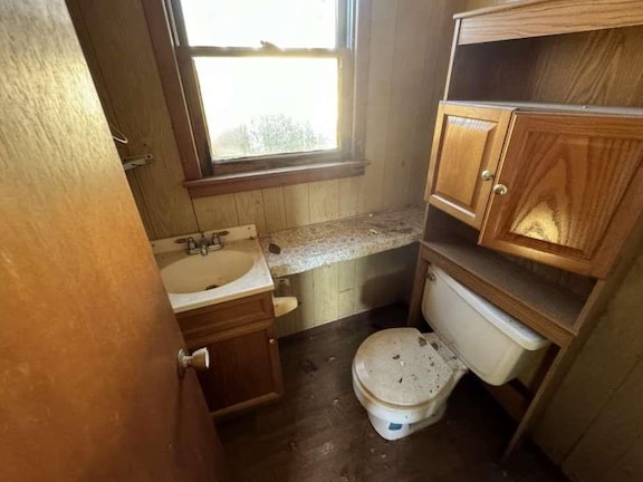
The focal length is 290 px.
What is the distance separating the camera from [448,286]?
1231 millimetres

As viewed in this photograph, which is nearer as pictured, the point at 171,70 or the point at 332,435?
the point at 171,70

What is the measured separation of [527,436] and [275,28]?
1.94 m

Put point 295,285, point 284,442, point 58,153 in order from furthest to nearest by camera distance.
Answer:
point 295,285 > point 284,442 > point 58,153

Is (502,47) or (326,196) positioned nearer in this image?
(502,47)

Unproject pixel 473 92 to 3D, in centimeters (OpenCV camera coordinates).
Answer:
(58, -57, 110)

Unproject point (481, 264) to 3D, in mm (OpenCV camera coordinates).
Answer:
(630, 92, 1161)

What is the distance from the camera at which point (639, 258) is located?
32.2 inches

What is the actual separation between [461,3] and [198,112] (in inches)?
48.1

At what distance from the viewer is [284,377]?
160 centimetres

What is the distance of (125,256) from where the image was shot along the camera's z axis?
0.52 metres

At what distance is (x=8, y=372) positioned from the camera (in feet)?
0.94

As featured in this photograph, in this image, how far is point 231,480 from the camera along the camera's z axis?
1041mm

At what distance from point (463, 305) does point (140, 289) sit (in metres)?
1.10

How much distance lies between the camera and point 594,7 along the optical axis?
66 centimetres

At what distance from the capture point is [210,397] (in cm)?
127

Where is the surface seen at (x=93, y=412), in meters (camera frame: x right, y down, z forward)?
(-0.30, 0.23, 0.40)

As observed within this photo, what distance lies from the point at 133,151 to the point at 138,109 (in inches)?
6.0

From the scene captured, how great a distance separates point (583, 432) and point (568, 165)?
991mm

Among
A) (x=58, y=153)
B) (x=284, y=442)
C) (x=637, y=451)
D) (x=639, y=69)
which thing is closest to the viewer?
(x=58, y=153)

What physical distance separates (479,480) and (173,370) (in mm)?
1261

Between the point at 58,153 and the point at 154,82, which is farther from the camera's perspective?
the point at 154,82

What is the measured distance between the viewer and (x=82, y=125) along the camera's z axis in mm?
432
